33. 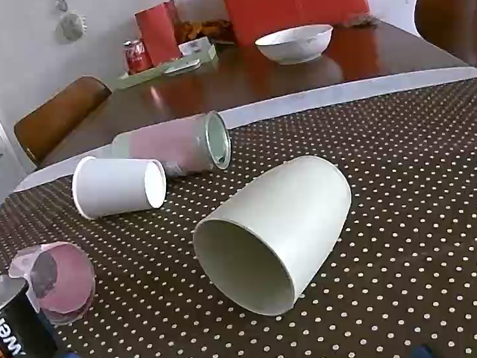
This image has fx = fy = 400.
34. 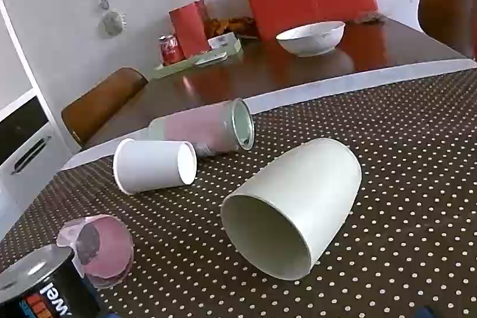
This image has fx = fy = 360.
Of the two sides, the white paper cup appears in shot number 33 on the left.
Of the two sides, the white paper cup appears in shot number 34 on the left.
